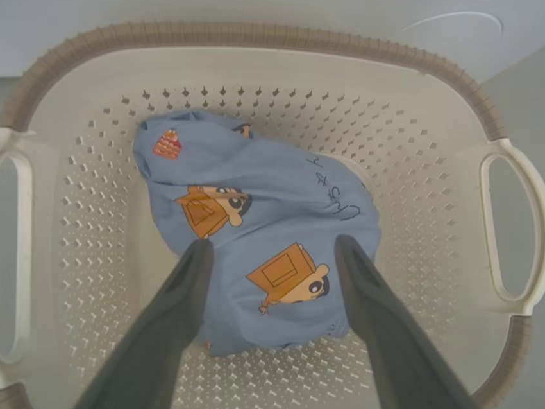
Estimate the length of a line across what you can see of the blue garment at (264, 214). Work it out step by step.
Actual span ≈ 15.6 cm
Opposite edges: (235, 119), (305, 343)
Span in pixels = √((305 - 235)² + (343 - 119)²) = 235 px
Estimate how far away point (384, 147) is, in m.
0.269
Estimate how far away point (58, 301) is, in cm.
16.0
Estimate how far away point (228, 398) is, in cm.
19.9
